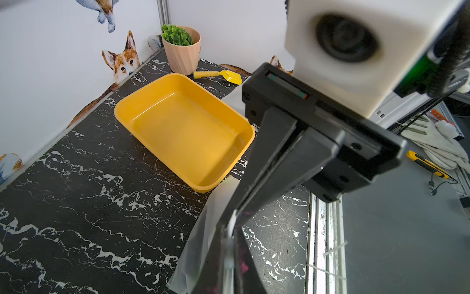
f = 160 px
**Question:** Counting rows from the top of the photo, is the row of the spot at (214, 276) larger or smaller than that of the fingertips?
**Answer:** larger

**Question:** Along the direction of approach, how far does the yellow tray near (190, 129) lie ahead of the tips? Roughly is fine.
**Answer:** 0.42m

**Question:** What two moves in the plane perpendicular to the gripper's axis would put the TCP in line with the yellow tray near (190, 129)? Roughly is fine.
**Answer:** left: 0.12m, down: 0.11m

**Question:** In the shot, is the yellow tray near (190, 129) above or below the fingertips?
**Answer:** above

